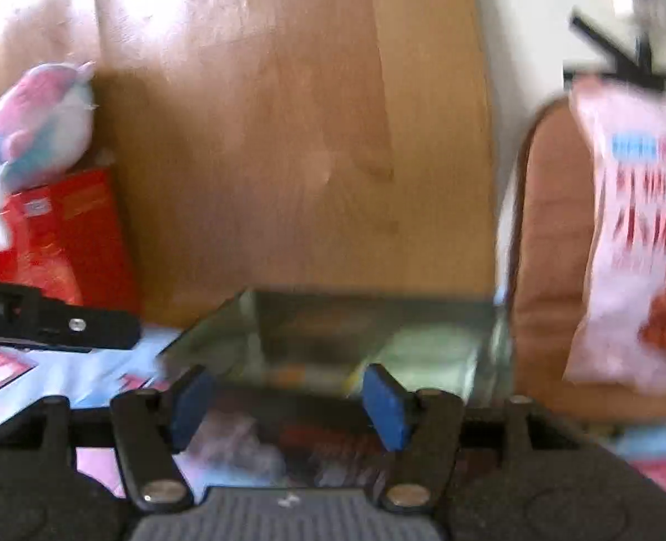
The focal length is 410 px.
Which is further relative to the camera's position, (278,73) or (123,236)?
(123,236)

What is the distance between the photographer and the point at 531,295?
38.3 centimetres

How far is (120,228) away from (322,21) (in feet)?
1.160

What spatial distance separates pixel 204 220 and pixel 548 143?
1.209 ft

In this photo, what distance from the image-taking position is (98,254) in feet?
1.424

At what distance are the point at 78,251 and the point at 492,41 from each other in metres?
0.479

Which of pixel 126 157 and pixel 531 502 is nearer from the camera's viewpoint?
pixel 531 502

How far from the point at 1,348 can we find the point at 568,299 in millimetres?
682

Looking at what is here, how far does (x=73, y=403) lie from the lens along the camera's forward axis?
0.316 m

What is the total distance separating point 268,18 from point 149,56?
6.05 inches

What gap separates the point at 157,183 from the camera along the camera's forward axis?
0.448 m

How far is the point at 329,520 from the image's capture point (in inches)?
2.00

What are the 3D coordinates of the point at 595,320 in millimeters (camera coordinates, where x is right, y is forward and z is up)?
(222, 297, -40)

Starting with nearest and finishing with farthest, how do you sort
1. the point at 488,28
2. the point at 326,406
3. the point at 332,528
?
1. the point at 332,528
2. the point at 326,406
3. the point at 488,28

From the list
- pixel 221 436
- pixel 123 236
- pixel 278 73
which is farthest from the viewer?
pixel 123 236

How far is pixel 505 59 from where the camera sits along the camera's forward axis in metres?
0.322

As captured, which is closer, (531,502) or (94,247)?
(531,502)

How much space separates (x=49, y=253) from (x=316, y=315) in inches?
12.12

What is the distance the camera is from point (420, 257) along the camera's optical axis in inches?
16.28

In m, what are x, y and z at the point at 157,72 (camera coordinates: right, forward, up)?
(-0.190, 0.394, 0.222)

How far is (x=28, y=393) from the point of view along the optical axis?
0.327 m

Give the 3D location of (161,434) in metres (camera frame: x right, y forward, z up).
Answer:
(-0.034, 0.074, -0.033)

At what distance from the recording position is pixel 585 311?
30.4cm
